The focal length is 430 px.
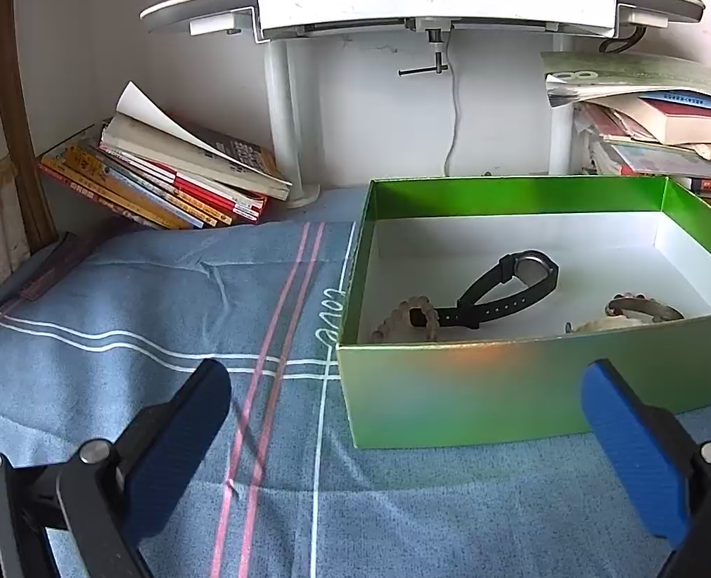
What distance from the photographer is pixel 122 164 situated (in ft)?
1.410

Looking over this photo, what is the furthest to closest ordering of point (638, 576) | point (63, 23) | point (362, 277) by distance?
point (63, 23), point (362, 277), point (638, 576)

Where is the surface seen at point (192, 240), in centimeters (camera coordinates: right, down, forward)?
(-17.4, -4.7, 43.4)

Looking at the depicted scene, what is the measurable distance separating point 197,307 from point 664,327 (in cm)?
32.6

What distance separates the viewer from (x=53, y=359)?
28.9cm

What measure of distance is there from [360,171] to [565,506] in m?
0.501

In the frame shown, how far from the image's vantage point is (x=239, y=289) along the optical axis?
0.358m

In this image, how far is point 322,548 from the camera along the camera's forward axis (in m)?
0.170

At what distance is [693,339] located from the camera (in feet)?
0.518

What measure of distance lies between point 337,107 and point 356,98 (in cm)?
2.9

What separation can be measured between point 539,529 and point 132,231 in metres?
0.502

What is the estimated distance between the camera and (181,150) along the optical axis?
40.9cm

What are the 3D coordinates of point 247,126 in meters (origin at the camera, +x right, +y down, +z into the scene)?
(-0.152, -0.217, 0.546)

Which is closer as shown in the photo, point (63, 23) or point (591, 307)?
point (591, 307)

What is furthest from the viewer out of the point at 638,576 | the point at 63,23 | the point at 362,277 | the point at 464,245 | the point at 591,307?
the point at 63,23

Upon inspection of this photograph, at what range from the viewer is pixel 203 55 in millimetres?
496

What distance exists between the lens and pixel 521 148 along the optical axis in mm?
546

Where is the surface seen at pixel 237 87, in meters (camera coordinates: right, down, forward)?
(-0.165, -0.264, 0.519)

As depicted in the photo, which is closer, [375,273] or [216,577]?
[216,577]

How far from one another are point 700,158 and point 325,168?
46.7cm

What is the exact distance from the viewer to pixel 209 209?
0.451 meters

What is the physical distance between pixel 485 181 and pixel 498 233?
0.161ft

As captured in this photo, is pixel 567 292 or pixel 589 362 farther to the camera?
pixel 567 292
